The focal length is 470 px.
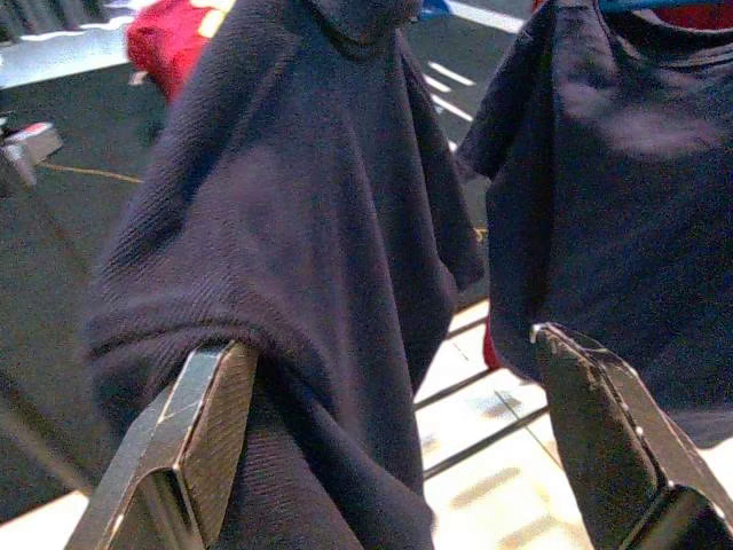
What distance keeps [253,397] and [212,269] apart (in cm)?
2.9

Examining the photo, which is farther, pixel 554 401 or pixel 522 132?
pixel 522 132

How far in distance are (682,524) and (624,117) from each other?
1.550 feet

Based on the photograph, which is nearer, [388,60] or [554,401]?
[554,401]

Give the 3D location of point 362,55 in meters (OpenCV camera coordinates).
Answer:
(-0.004, -0.107, 0.229)

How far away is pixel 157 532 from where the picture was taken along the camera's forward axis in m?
0.068

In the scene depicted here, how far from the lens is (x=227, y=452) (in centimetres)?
8.2

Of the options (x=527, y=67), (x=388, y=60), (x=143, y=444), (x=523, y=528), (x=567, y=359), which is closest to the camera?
(x=143, y=444)

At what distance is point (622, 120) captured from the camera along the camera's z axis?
0.448 metres

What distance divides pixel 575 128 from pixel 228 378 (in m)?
0.482

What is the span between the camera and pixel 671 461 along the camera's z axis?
6.6 centimetres

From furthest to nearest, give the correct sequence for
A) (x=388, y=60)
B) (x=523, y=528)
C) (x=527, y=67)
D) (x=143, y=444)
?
(x=523, y=528) → (x=527, y=67) → (x=388, y=60) → (x=143, y=444)

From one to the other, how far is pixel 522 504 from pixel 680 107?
2.403 ft

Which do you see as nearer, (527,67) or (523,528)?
(527,67)

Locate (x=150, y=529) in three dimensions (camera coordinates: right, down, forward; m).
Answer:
(-0.031, 0.037, 0.066)

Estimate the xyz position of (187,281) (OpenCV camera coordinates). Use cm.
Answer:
(-4.0, 0.2, 10.2)

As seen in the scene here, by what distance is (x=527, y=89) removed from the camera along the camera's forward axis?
0.508 m

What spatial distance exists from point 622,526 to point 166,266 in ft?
0.341

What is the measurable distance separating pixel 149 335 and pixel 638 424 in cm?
8.8

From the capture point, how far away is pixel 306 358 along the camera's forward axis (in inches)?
4.23

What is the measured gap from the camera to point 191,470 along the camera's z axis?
68 millimetres

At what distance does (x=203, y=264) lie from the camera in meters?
0.105

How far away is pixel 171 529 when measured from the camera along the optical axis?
0.071 m
